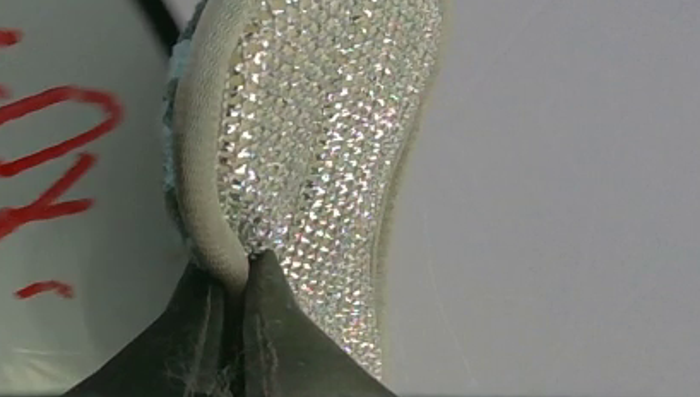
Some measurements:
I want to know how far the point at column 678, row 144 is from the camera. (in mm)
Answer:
roughly 395mm
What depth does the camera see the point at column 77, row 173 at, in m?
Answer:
roughly 0.137m
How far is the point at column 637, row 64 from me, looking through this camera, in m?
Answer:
roughly 0.387m
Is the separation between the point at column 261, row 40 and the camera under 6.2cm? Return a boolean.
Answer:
false
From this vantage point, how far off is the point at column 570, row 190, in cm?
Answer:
roughly 41.8cm
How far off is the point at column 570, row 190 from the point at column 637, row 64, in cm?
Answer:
roughly 7.4cm
